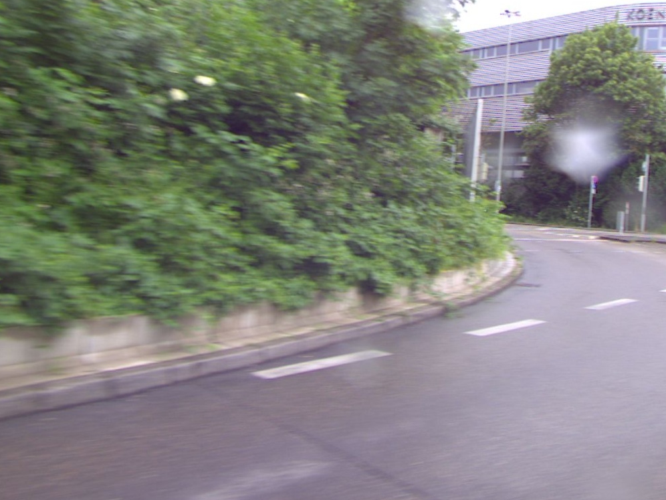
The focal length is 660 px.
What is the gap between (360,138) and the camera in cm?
1150

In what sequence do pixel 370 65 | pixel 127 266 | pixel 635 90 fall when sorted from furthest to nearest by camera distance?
pixel 635 90
pixel 370 65
pixel 127 266

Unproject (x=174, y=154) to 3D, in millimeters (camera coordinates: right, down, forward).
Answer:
(-1879, -1091, 7901)

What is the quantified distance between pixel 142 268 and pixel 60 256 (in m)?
0.75

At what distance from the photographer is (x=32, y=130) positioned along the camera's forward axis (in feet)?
21.9

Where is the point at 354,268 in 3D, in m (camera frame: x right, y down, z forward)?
(0.27, 0.21, 8.02)

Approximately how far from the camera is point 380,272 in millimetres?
8404

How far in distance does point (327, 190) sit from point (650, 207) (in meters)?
43.9

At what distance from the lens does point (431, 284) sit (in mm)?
10117

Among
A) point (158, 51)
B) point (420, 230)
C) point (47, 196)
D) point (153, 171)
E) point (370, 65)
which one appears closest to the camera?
point (47, 196)

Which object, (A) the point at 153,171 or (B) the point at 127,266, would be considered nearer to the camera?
(B) the point at 127,266

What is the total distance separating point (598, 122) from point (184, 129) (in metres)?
43.9

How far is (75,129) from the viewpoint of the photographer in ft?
22.4

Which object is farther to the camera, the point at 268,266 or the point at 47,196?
the point at 268,266

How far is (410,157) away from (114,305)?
8404 millimetres

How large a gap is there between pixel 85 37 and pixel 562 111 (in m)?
45.3

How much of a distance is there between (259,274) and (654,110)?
44.6 m

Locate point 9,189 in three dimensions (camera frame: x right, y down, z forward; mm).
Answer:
(-3127, -566, 6580)

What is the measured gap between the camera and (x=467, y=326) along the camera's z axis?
7.76 meters

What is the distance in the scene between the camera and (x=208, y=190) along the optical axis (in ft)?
24.4

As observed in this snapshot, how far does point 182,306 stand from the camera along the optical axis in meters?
5.96

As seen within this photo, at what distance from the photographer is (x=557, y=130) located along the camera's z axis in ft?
159
